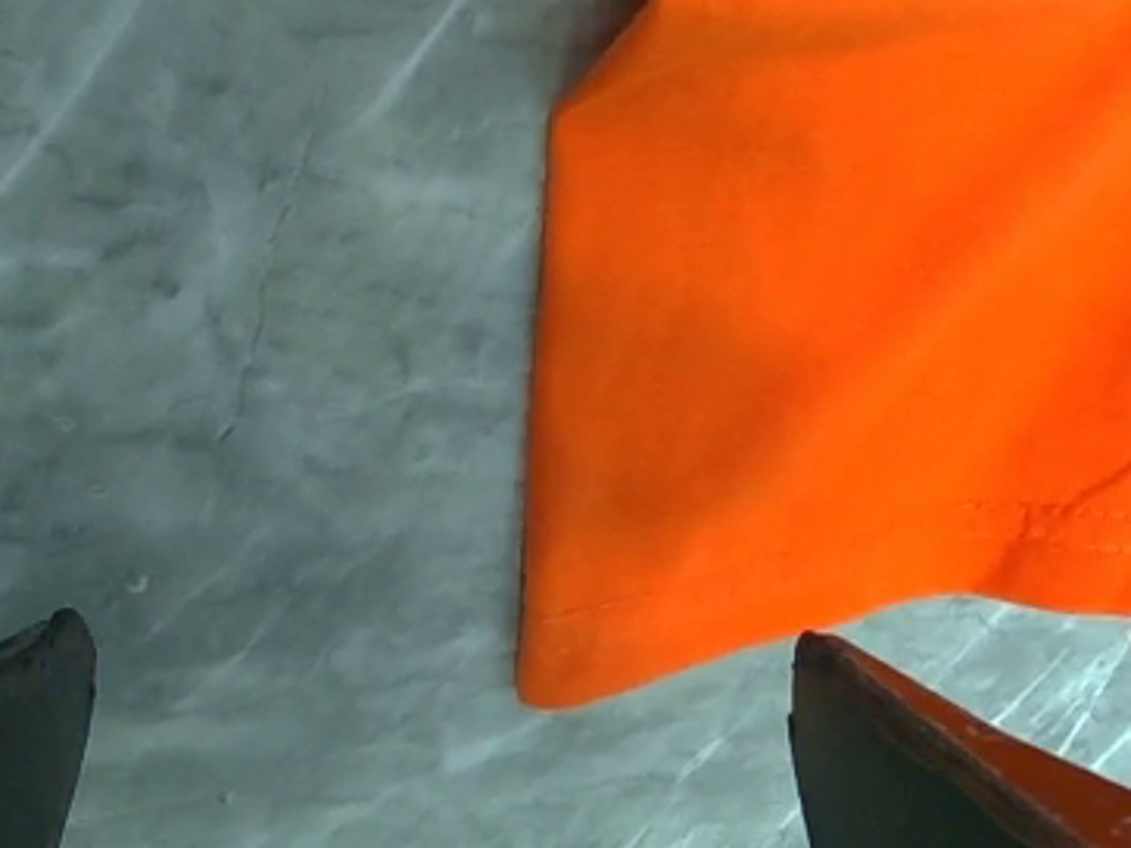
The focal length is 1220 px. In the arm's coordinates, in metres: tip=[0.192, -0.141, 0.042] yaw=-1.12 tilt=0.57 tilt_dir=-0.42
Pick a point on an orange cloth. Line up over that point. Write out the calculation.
Orange cloth: at (1039, 70)
Going straight down, the gripper lands at: (344, 524)
Offset right in the picture ≈ 0.109 m
Offset up in the picture ≈ 0.056 m
Picture right, in the arm's axes = (cos(yaw), sin(yaw)) = (cos(-1.12), sin(-1.12)) = (0.436, -0.900)
Picture up, in the arm's axes = (-sin(yaw), cos(yaw)) = (0.900, 0.436)
Move = offset right * picture right + offset up * picture up = 0.109 * (0.436, -0.900) + 0.056 * (0.900, 0.436) = (0.098, -0.074) m
Target = tip + move = (0.192, -0.141) + (0.098, -0.074) = (0.290, -0.215) m
Length of the move = sqrt(0.098^2 + (-0.074)^2) = 0.123 m
Already lined up (within 0.02 m)? 0.123 >= 0.02, so no
